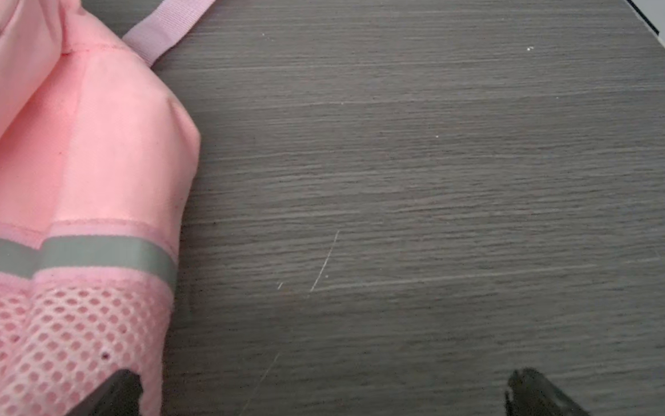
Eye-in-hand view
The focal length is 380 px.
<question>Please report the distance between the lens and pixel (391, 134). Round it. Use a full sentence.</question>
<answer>Measured from the camera, pixel (391, 134) is 20 cm away.</answer>
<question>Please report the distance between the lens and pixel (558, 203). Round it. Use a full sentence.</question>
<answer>Measured from the camera, pixel (558, 203) is 18 cm away.</answer>
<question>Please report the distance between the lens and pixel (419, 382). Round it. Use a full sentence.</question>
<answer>Measured from the camera, pixel (419, 382) is 14 cm away.</answer>
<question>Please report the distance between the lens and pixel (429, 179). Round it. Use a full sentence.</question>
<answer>Measured from the camera, pixel (429, 179) is 18 cm away.</answer>
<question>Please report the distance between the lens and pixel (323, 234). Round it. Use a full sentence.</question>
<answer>Measured from the camera, pixel (323, 234) is 17 cm away.</answer>
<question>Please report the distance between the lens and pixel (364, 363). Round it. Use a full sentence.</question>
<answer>Measured from the camera, pixel (364, 363) is 14 cm away.</answer>
